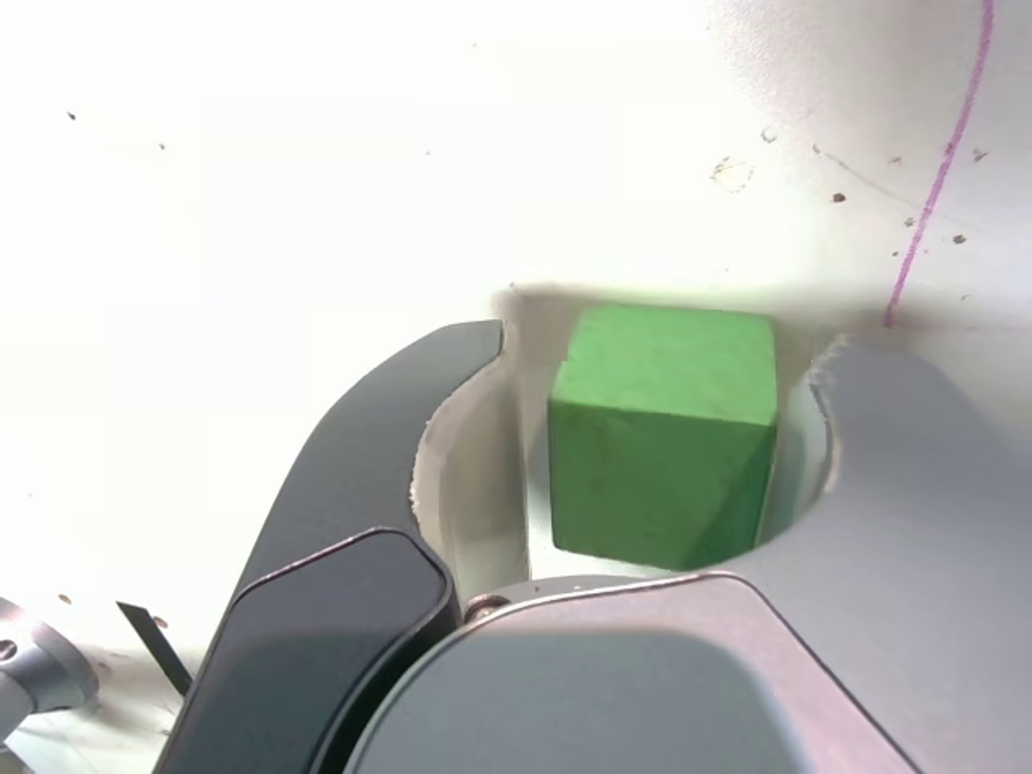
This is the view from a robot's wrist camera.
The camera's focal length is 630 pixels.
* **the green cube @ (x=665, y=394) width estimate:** 1.5 inches
